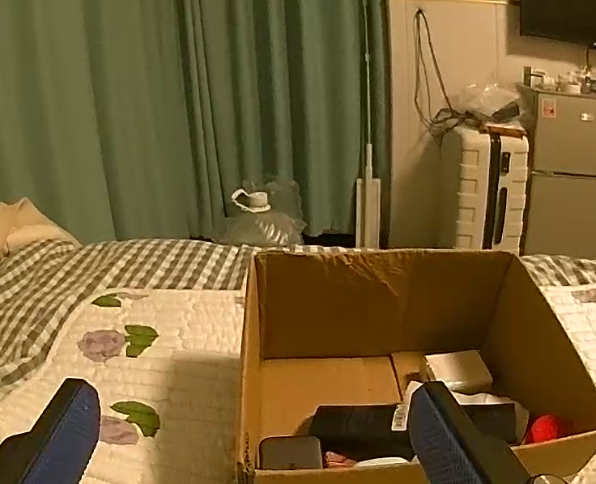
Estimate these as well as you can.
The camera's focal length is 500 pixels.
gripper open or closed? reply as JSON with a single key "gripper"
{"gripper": "open"}
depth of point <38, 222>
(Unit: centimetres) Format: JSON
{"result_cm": 72.2}
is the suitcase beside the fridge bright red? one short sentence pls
No, the suitcase beside the fridge is white with dark trim.
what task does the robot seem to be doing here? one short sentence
It seems to be putting items into, or taking them out of, an open cardboard box on a bed.
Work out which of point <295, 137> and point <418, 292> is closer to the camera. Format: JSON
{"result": "point <418, 292>"}
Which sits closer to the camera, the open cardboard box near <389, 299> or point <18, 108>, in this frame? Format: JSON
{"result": "open cardboard box near <389, 299>"}
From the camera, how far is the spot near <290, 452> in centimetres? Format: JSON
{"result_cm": 29.8}
